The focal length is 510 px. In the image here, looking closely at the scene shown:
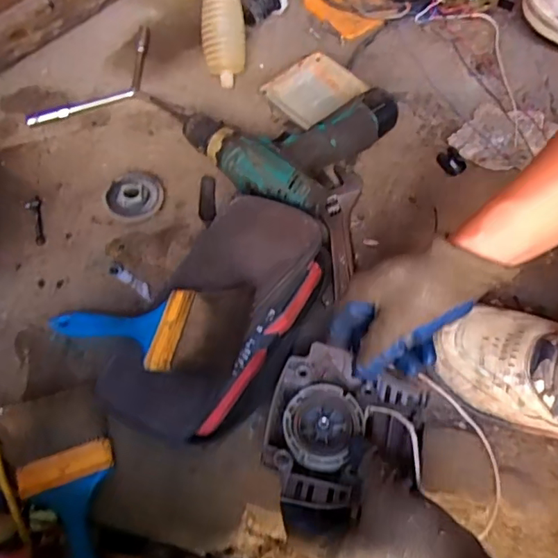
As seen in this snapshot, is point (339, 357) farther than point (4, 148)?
No

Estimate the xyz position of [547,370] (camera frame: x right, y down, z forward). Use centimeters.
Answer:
(21.8, 7.4, 41.5)

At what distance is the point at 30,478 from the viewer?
0.417 meters

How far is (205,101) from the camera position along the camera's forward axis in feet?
2.123

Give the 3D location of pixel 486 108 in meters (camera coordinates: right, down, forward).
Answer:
(0.272, -0.223, 0.669)

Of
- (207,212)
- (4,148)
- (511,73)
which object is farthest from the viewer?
(511,73)

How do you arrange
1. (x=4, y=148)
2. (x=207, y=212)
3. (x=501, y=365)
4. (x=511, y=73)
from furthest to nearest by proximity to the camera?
(x=511, y=73)
(x=4, y=148)
(x=207, y=212)
(x=501, y=365)

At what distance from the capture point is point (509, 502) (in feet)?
1.411

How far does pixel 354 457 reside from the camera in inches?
15.28

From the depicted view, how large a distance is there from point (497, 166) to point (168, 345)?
44.6 cm

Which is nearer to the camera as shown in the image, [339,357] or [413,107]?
[339,357]

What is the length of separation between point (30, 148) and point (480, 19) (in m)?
0.648

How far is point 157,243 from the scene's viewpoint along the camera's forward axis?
0.542 metres

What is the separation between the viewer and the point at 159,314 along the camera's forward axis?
1.460 ft

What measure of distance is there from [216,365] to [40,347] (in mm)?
193

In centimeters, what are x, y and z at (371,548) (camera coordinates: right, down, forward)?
(5.7, 16.5, 31.4)

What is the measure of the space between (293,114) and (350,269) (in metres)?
0.233

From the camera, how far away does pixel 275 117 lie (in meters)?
0.644

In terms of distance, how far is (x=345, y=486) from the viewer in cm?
38.5

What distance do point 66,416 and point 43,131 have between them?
1.175 ft

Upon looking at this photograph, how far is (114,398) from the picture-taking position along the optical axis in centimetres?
41.6

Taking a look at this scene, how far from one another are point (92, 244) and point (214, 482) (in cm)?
27.4

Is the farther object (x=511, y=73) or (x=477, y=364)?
(x=511, y=73)
